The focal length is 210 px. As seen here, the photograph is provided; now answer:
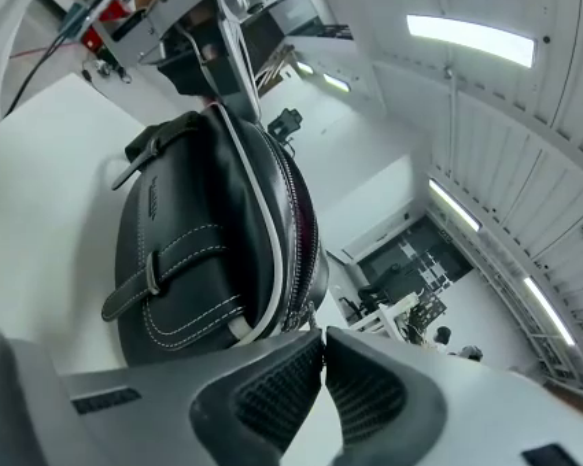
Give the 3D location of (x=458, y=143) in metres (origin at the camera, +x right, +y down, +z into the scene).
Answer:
(2.403, -1.326, 2.262)

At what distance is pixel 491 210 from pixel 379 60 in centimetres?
291.4

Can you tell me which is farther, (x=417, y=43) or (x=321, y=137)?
(x=321, y=137)

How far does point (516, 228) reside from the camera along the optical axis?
1.892 m

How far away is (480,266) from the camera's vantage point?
10.438 feet

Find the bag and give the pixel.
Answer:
(205, 243)

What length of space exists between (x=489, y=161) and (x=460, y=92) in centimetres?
105.6

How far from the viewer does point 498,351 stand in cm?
244.0

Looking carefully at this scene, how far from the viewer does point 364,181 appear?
3.293 metres

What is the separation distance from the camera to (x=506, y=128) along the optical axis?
4.231ft

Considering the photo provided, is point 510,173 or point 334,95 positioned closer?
point 510,173

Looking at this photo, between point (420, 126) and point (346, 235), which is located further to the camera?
point (346, 235)

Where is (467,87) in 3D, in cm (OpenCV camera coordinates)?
(177.4, -155.0, 139.1)

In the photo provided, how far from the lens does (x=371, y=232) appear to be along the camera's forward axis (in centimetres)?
450.5

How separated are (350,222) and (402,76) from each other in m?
2.805

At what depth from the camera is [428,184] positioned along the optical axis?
3.824m

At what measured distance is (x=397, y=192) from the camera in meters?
3.725

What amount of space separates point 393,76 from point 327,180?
2172 mm
